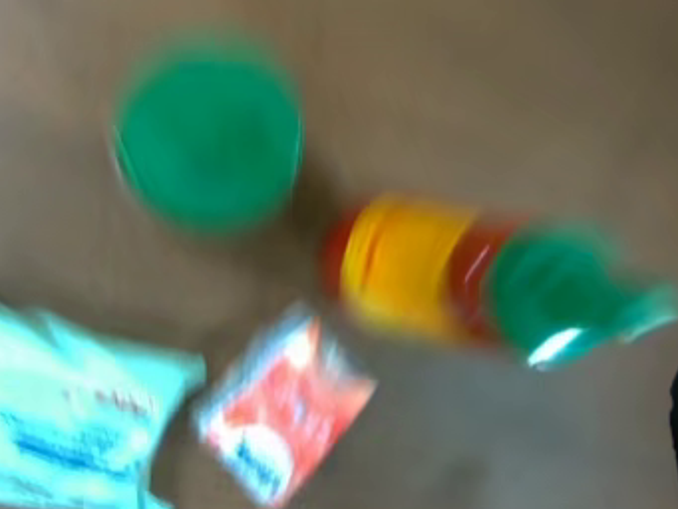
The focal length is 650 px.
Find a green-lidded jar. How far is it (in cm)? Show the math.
Location: (207, 126)
Edge pixels: (114, 132), (303, 132)
Apparent size = 303 - 114 = 189 px
Real size ~ 6.7 cm
Distance = focal length * real size / apparent size = 650 * 6.7 / 189 = 23.0 cm
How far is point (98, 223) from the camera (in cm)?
29.4
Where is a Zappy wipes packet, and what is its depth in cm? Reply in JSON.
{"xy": [80, 390], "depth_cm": 26.2}
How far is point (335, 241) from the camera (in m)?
0.31
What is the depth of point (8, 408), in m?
0.10
